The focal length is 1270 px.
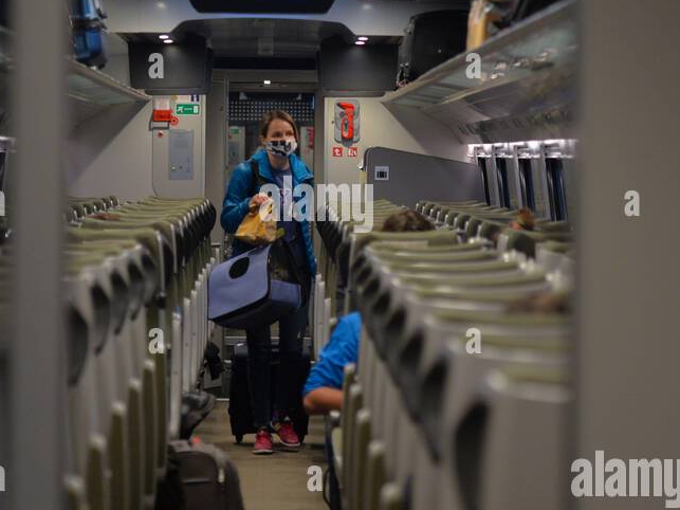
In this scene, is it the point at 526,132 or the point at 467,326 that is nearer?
the point at 467,326

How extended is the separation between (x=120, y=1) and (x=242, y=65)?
2.45m

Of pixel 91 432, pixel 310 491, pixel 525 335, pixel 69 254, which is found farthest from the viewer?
pixel 310 491

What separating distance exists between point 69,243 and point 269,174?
311 cm

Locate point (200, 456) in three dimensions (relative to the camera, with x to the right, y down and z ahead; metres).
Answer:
(-0.54, 0.77, 4.87)

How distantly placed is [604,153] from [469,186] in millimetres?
11404

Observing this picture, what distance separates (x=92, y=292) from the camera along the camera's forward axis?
349 centimetres

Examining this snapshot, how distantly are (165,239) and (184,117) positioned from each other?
7217 millimetres

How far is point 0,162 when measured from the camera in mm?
2307

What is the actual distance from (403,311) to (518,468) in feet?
4.15

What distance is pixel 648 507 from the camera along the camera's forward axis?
6.98ft

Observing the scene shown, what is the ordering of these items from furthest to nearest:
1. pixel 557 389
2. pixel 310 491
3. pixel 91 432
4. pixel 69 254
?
pixel 310 491, pixel 69 254, pixel 91 432, pixel 557 389

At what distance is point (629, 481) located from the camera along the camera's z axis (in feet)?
6.92

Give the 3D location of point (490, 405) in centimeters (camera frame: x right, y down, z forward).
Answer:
(24, 24, 206)

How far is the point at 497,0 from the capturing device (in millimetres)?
7854

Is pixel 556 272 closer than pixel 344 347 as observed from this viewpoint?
Yes

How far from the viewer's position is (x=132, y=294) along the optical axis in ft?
14.5

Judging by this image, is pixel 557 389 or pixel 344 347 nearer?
pixel 557 389

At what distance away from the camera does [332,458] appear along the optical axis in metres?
5.47

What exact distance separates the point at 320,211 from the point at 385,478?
340 inches

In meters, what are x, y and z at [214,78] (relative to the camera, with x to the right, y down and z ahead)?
(-1.38, -1.93, 13.94)

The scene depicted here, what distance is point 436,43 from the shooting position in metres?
10.7

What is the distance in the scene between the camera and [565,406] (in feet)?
6.38
